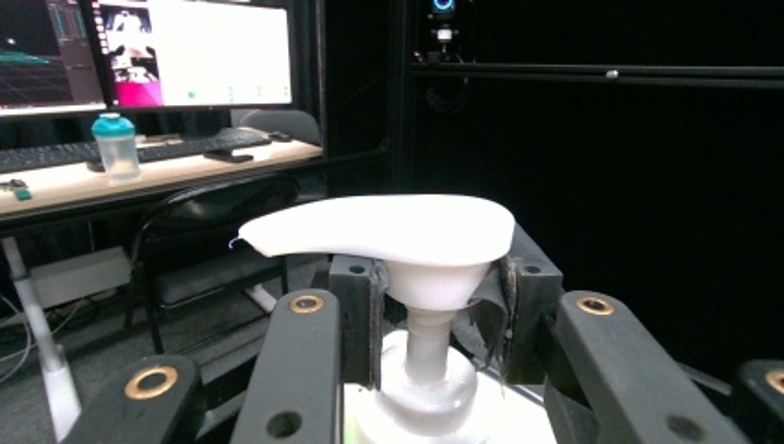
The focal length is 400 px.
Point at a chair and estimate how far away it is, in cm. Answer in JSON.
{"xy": [198, 245], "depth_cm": 129.9}
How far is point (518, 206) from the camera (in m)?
1.240
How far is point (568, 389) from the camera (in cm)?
7.2
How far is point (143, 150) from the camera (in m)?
1.226
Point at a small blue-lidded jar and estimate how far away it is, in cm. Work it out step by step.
Position in the image: (117, 147)
Opposite edges: (111, 114), (119, 178)
Size in pixels = √((119 − 111)² + (178 − 114)²) = 64 px
True size ≈ 15.8 cm
Depth = focal length × true size ÷ size in pixels = 400 × 15.8 ÷ 64 = 98.8 cm
